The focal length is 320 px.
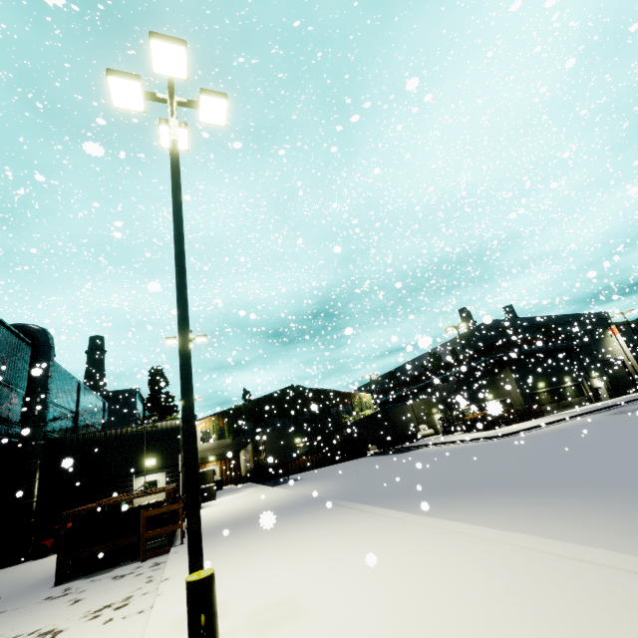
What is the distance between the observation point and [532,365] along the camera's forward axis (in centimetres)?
3553

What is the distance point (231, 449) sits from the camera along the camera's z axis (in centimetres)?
3762

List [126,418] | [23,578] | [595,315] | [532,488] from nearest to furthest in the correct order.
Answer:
[532,488] → [23,578] → [595,315] → [126,418]

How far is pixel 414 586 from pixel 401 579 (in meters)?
0.30

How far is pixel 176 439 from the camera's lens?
18.4 meters

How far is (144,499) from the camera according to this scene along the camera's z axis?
16859 mm

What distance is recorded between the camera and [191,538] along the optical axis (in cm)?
411

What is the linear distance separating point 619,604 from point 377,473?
16980mm

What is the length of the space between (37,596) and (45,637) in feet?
12.8

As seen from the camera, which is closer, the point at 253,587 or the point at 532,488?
the point at 253,587

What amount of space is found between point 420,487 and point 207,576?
980 cm

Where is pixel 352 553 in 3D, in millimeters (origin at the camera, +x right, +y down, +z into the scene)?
(602, 4229, 5746)

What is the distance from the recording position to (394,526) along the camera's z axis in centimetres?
679

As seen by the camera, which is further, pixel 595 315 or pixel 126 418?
pixel 126 418

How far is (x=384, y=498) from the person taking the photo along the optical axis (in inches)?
439

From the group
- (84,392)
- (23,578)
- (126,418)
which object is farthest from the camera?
(126,418)

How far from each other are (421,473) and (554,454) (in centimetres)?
549

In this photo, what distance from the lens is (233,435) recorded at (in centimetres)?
3834

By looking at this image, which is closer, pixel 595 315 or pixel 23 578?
pixel 23 578

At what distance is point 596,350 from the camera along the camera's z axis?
40.5 metres

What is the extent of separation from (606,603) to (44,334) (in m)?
22.6

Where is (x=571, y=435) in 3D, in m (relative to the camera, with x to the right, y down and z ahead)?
(13.24, 6.09, 16.72)

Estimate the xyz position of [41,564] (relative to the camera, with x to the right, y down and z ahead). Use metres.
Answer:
(-10.71, 9.48, 12.30)
